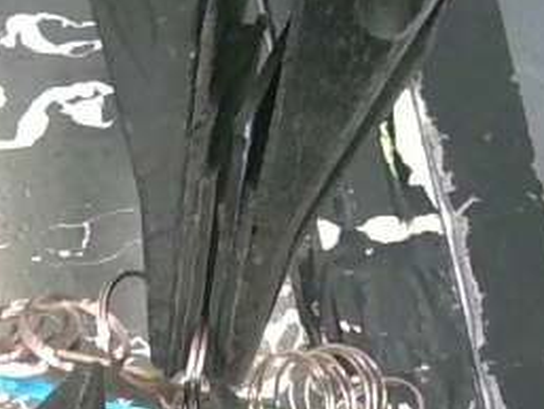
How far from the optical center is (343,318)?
0.409m

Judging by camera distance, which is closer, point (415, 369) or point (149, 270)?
point (149, 270)

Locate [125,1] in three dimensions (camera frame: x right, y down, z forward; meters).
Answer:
(-0.019, -0.026, 0.110)

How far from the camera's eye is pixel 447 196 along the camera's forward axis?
42.9 centimetres

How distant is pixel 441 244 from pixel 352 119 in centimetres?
31.8

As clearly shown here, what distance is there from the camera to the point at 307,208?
125mm

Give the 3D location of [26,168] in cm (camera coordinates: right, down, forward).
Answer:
(-11.6, -1.7, 38.5)

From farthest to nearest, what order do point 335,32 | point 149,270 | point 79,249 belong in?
point 79,249, point 149,270, point 335,32

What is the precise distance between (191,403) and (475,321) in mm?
289

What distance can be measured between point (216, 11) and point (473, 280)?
1.087ft

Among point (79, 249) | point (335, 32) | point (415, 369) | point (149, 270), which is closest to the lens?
point (335, 32)

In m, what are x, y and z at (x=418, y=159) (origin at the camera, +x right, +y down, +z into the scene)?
(0.071, -0.021, 0.429)

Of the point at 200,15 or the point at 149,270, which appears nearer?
the point at 200,15

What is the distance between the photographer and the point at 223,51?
122 millimetres

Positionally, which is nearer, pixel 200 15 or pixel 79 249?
pixel 200 15

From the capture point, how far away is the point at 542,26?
45.8 centimetres

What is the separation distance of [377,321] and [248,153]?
297 millimetres

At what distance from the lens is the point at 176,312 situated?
140 mm

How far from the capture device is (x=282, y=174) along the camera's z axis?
0.122m

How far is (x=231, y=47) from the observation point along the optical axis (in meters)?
0.124

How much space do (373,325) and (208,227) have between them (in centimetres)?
28.9

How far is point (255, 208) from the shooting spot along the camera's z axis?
0.413ft

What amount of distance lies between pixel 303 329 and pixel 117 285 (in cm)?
9.3
